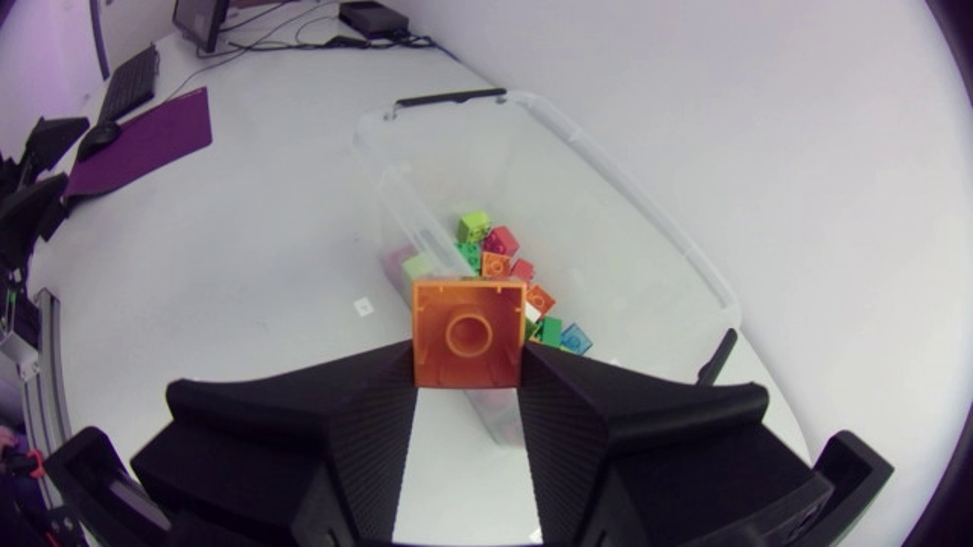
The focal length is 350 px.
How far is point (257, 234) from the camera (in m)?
0.345
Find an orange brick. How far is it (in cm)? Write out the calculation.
Location: (467, 322)
Edges: (412, 334), (523, 334)
Size in pixels = 523 - 412 = 111 px
Actual size ≈ 3.1 cm
Distance = focal length × actual size / size in pixels = 350 × 3.1 / 111 = 9.8 cm
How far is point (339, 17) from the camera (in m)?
0.806
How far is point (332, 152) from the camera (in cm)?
45.2
